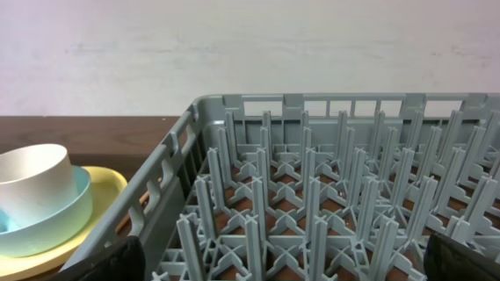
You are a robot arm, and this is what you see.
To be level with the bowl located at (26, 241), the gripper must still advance 15 cm.
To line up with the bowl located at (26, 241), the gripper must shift left.
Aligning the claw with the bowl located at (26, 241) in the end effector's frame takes 25 cm left and 12 cm down.
